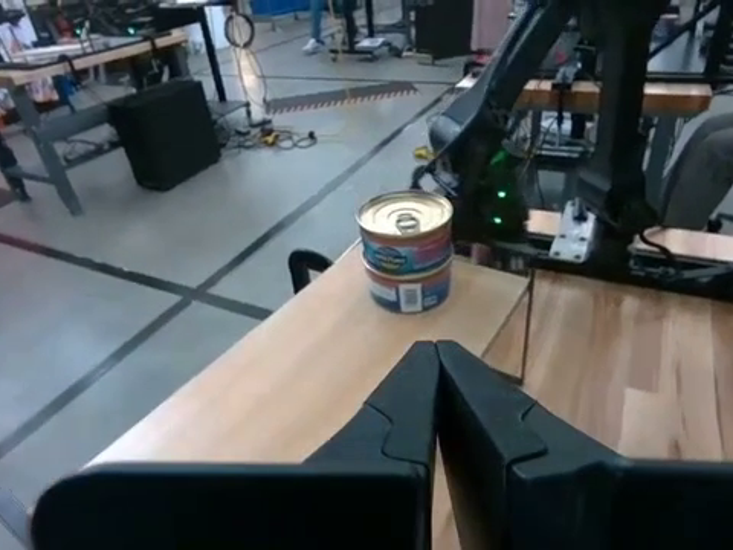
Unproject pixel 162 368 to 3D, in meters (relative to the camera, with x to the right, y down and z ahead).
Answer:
(-0.765, 0.355, 1.900)

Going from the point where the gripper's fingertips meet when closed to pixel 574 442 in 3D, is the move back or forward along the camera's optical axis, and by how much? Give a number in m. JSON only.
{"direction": "back", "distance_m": 0.048}

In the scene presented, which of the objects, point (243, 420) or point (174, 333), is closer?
point (243, 420)

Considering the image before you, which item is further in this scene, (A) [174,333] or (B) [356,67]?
(B) [356,67]

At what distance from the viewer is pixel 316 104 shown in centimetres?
467.3

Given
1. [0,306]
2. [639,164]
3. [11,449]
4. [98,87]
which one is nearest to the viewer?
[639,164]

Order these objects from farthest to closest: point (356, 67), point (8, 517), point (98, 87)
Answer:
point (356, 67) → point (98, 87) → point (8, 517)

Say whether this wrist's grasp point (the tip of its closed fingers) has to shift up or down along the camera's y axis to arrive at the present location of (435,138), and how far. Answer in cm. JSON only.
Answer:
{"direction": "up", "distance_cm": 17.5}

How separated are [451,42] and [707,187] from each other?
402.8cm

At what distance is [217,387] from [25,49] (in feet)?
11.55

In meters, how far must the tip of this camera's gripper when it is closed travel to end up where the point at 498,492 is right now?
0.05

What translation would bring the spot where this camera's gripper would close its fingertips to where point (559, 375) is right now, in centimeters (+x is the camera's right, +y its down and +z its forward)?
(21.0, 9.7, 45.6)

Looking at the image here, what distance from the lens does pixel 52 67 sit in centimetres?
278.8

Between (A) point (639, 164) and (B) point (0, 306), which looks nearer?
(A) point (639, 164)

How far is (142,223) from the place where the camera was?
9.751 feet

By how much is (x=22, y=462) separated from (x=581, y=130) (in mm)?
2815

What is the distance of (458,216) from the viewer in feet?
1.85

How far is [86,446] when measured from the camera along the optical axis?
1628 millimetres

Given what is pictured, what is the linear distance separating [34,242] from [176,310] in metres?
1.32

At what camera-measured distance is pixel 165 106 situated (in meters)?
3.27

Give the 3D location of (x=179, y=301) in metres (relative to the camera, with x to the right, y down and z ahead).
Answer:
(-0.834, 0.121, 2.261)

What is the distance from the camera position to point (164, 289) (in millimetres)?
2359

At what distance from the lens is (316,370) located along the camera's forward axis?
409 millimetres

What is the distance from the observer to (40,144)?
291.8 cm

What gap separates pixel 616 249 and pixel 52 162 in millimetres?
3241

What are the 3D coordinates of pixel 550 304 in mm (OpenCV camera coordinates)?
(256, 41, 672)

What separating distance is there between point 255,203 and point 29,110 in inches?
50.99
